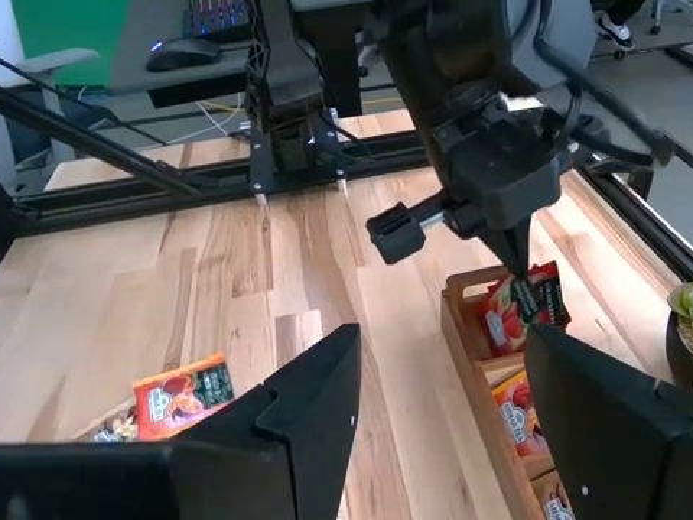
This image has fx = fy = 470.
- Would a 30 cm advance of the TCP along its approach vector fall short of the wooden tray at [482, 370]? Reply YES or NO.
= NO
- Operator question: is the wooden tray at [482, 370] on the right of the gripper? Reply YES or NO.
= YES
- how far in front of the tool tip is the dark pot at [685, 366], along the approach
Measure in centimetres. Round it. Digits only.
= 21
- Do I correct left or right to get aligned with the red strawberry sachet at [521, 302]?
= right
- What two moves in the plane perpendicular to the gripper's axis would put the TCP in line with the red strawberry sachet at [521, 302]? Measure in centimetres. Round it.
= right by 8; down by 11
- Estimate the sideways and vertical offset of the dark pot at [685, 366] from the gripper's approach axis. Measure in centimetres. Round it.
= right by 20; down by 14
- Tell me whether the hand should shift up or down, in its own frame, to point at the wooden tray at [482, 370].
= down
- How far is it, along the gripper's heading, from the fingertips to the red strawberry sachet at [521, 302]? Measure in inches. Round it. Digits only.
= 9
